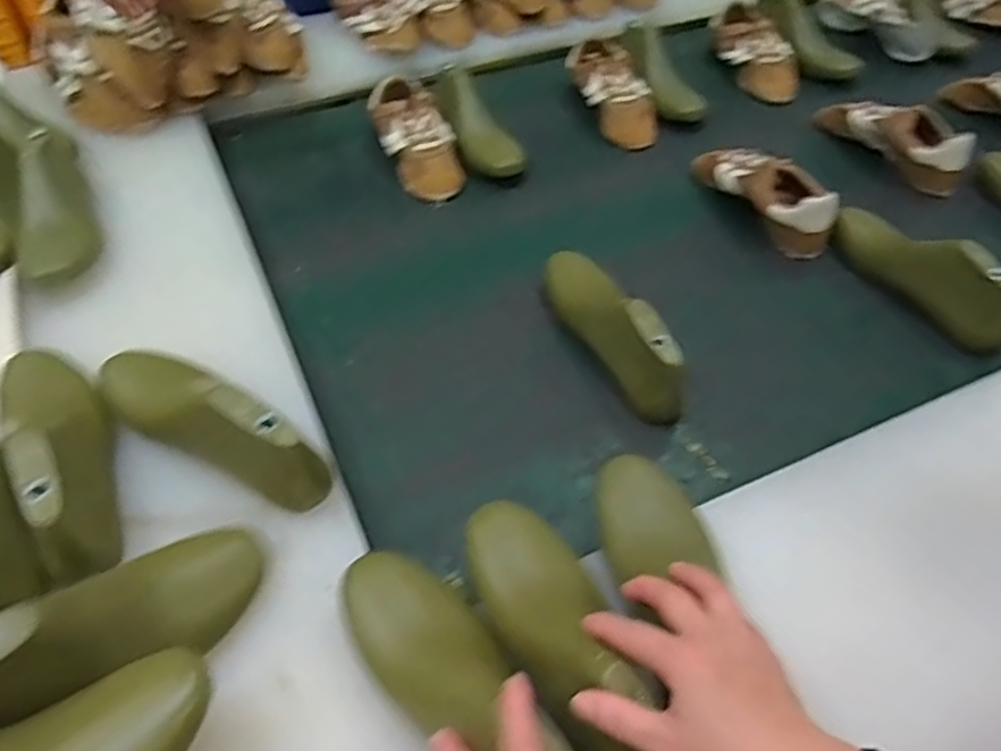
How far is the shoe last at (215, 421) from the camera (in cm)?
57.7
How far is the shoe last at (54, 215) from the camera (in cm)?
75.9
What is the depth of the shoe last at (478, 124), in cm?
97.5
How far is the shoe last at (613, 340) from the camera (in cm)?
69.5
